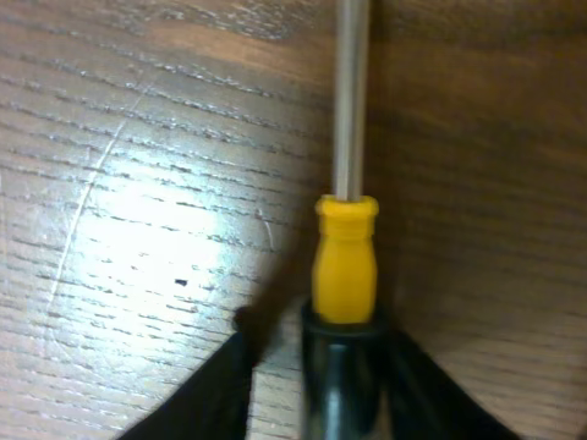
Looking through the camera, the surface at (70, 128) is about 82mm away.
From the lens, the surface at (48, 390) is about 109mm away.
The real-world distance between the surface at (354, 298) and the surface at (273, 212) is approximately 25mm.
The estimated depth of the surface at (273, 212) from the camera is 85mm.
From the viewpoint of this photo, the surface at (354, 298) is 76mm away.
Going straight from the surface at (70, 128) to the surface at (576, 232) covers 107mm.
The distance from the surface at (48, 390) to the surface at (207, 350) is 47mm.
